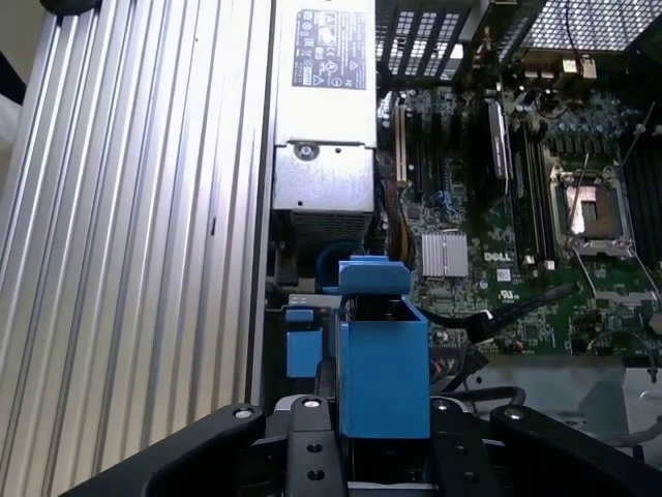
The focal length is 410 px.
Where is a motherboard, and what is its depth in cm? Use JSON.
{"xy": [513, 223], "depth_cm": 40.5}
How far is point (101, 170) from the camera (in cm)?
42.9
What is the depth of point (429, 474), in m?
0.096
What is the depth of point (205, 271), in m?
0.408
